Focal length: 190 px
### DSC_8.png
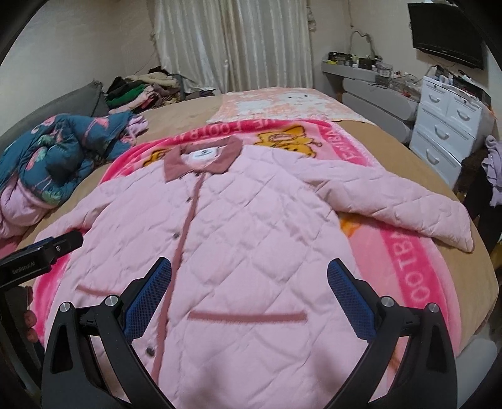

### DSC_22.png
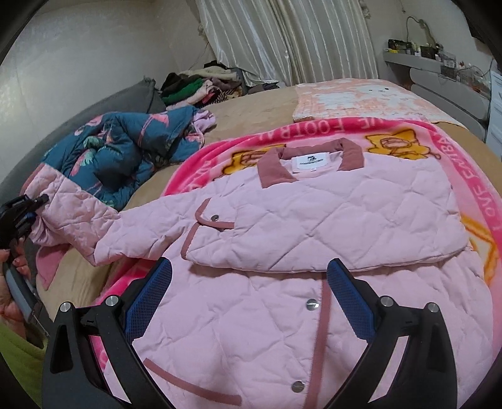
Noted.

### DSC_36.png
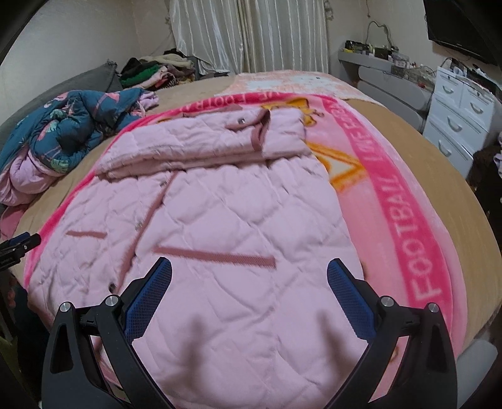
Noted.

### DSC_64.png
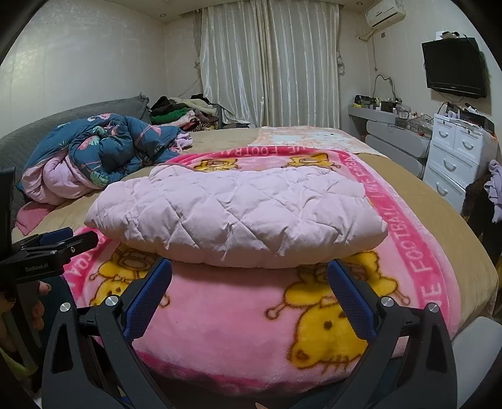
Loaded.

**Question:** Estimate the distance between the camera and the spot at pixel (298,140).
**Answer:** 45.5 inches

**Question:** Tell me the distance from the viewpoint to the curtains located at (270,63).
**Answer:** 86.8 inches

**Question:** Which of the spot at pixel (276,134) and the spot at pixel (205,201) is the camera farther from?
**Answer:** The spot at pixel (276,134)

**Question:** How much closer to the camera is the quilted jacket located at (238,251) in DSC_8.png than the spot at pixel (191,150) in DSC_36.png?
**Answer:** 1.7 inches

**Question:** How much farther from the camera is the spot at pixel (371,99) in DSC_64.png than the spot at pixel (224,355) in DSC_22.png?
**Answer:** 77.6 inches

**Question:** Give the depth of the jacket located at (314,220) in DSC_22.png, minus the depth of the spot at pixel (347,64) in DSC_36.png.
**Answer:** -64.2 inches

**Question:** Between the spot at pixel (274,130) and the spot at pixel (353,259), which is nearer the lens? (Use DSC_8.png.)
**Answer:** The spot at pixel (353,259)

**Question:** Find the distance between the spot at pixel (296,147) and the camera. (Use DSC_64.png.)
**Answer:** 32.4 inches

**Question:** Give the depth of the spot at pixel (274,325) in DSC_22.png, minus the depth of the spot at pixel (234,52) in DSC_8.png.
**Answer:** -68.2 inches

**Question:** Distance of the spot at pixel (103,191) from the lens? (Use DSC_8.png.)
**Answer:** 17.2 inches

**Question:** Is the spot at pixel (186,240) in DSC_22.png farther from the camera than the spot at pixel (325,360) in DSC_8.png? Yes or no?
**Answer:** Yes

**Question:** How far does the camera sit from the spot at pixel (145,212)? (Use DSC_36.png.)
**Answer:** 10.3 inches

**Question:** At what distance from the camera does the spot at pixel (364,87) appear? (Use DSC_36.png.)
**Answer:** 60.3 inches

